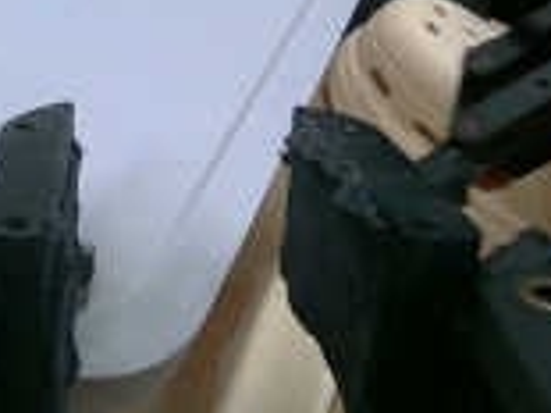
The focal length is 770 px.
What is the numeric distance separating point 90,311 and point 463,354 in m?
0.047

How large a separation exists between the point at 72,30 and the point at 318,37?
0.056 meters

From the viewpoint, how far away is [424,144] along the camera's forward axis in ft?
1.338

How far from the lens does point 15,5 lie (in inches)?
5.69

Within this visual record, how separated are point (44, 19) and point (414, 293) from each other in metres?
0.097

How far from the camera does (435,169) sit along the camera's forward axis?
8.64 inches

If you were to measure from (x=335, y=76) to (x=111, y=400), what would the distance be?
35.2 cm

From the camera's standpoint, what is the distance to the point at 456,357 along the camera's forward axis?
0.084 metres

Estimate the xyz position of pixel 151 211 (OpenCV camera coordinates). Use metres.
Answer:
(-0.021, 0.001, 0.126)

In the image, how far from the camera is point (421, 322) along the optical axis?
83 millimetres

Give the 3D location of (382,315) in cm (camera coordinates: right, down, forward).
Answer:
(1.0, 1.1, 8.3)

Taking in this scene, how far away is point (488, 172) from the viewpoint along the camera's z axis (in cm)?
23.8

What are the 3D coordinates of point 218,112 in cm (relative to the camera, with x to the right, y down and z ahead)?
(-1.1, -1.8, 14.6)

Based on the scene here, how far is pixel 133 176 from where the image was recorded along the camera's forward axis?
12.9 centimetres

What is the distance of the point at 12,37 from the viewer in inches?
5.46

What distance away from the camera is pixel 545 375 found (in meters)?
0.068
